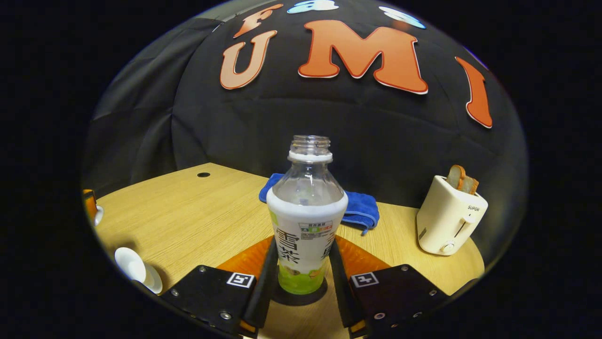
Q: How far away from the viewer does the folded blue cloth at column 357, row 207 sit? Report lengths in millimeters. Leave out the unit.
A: 326
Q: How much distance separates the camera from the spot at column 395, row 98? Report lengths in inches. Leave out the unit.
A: 10.5
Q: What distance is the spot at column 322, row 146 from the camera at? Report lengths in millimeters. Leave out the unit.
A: 91
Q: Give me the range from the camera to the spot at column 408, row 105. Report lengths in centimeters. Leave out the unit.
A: 25.9
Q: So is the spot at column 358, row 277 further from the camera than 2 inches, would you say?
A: yes
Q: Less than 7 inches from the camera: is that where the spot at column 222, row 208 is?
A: no
